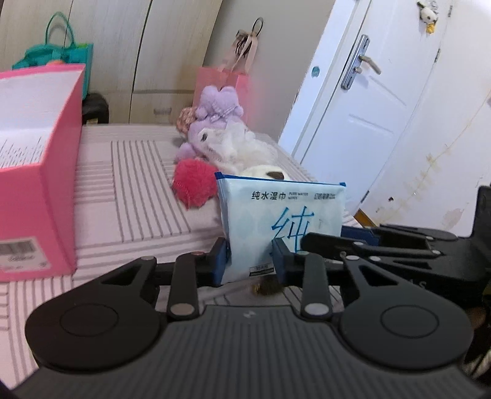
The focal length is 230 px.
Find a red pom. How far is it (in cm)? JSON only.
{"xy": [195, 183], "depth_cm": 25.2}
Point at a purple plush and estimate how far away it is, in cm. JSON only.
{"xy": [215, 114], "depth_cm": 28.9}
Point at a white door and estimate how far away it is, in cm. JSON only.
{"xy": [368, 92], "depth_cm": 78.0}
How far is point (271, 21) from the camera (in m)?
0.677
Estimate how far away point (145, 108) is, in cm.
101.8
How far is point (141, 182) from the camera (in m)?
0.265
